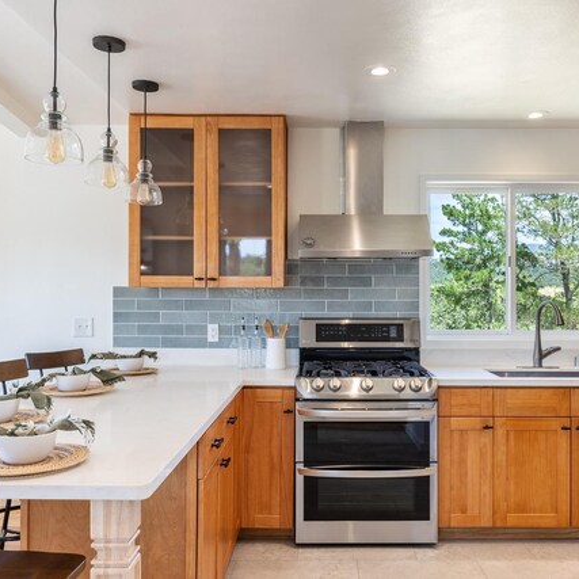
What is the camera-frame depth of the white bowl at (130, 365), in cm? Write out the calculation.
Edge pixels: (116, 365), (144, 364)
Real span parallel to the image plane ≈ 15.4 cm
Apparent span = √((144 − 116)² + (365 − 364)²) = 28 px
Focal length ≈ 560 px
Distance = focal length × real span / apparent span = 560 × 15.4 / 28 = 308.0 cm
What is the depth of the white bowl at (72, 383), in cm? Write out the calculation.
Edge pixels: (54, 382), (91, 381)
Real span parallel to the image plane ≈ 15.9 cm
Apparent span = √((91 − 54)² + (382 − 381)²) = 37 px
Distance = focal length × real span / apparent span = 560 × 15.9 / 37 = 240.6 cm
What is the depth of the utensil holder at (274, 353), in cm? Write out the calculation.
Edge pixels: (275, 337), (275, 370)
Real span parallel to the image plane ≈ 19.6 cm
Apparent span = 370 − 337 = 33 px
Distance = focal length × real span / apparent span = 560 × 19.6 / 33 = 332.6 cm
